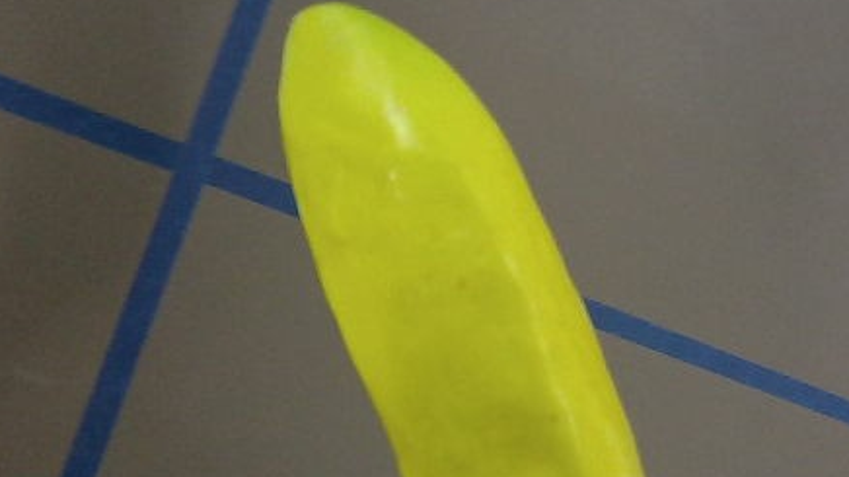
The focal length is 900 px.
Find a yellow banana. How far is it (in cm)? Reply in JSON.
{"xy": [458, 308], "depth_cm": 15.6}
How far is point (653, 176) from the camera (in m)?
0.36
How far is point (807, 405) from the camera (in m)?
0.40
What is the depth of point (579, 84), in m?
0.35
